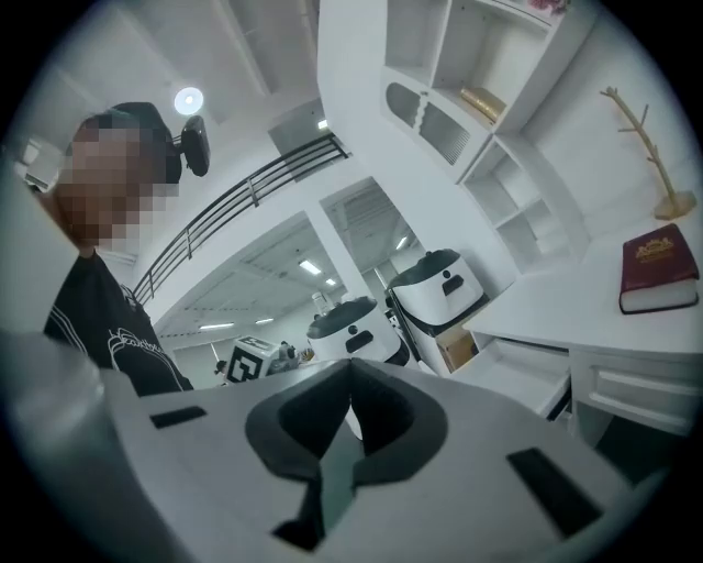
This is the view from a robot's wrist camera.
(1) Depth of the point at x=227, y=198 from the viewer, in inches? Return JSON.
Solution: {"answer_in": 88.4}
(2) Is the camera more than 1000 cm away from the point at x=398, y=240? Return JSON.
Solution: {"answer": false}
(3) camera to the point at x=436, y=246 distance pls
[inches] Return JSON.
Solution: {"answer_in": 57.8}
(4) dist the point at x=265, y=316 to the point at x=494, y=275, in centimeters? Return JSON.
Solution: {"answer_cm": 622.2}
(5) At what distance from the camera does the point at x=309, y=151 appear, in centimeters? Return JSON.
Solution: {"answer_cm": 230.1}
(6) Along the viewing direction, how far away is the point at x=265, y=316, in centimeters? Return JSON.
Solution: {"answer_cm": 545.7}
